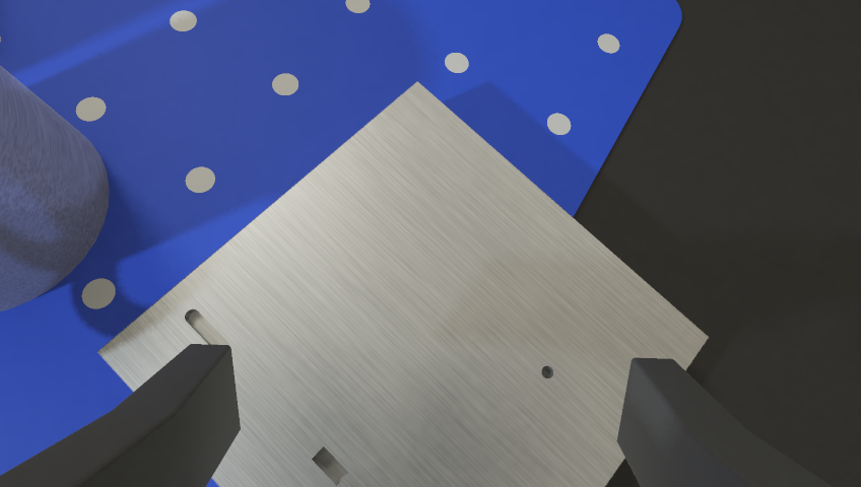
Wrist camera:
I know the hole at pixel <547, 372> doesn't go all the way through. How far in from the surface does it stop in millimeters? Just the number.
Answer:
7
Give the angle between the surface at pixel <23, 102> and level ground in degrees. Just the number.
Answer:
90
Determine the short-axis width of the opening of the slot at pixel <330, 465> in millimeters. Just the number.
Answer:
5
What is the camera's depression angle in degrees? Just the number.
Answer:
72
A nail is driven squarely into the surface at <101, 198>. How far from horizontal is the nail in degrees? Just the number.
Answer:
0
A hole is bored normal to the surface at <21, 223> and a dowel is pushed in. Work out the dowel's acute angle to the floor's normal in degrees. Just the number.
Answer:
90
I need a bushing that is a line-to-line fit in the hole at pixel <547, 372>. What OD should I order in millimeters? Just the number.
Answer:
4
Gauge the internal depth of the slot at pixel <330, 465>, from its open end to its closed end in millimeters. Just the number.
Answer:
7
